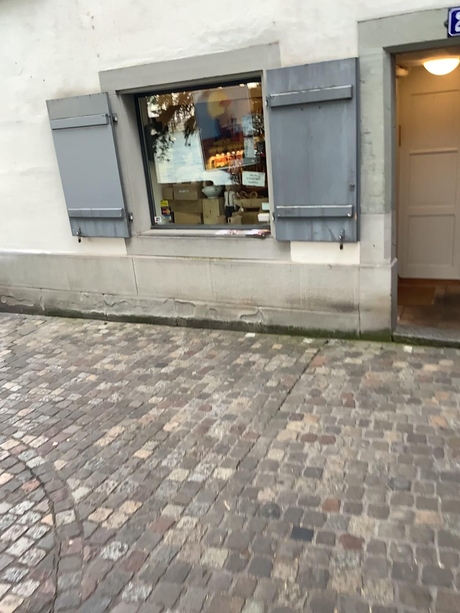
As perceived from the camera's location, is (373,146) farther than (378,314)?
No

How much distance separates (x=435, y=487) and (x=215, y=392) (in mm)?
1534

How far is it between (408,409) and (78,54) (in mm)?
3816

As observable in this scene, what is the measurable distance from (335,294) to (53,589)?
284 cm

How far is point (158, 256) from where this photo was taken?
4.80 meters

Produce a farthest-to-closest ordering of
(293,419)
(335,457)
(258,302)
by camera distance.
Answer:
(258,302) > (293,419) > (335,457)

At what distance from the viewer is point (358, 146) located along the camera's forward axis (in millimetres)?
3671

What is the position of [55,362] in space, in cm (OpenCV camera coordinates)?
(-141, 45, 430)

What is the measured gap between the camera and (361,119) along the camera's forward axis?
11.8 feet

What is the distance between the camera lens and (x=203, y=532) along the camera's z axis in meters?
2.20

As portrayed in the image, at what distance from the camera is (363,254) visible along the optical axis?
3.94 metres

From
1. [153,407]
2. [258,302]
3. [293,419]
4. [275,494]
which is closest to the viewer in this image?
[275,494]

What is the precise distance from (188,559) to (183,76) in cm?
342

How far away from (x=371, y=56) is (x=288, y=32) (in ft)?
1.96

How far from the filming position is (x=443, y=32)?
3.19m

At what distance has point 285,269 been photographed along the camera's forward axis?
4.25 metres

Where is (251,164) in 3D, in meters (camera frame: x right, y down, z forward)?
(0.17, -1.19, 4.45)

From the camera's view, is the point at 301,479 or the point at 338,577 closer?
the point at 338,577

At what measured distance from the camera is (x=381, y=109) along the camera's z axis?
3570 millimetres

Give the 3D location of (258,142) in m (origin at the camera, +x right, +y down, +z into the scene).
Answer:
(0.23, -1.32, 4.28)

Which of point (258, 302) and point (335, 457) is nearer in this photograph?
point (335, 457)

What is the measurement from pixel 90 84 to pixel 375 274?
2838 mm

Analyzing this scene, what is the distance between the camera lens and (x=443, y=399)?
3.05 m
